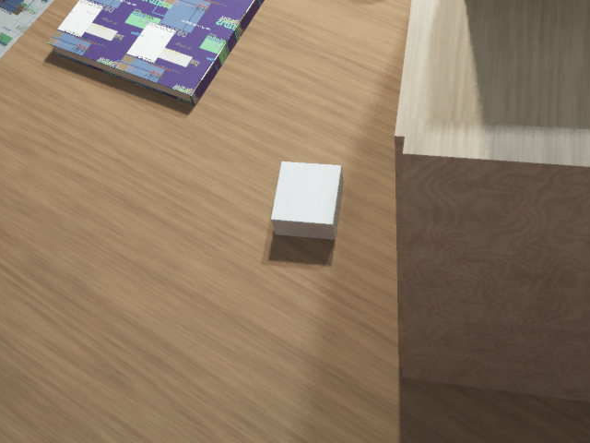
<question>Am I right that the spot at pixel x=546, y=69 is closer to the camera than the block at x=308, y=200, or not?</question>
<answer>yes</answer>
<question>Which one is deeper in the image, the spot at pixel x=164, y=25 or the spot at pixel x=504, y=375?</question>
<answer>the spot at pixel x=164, y=25</answer>
<question>How much further from the camera does the spot at pixel x=218, y=160 appear to be than the spot at pixel x=512, y=300?</question>
<answer>24.4 cm</answer>
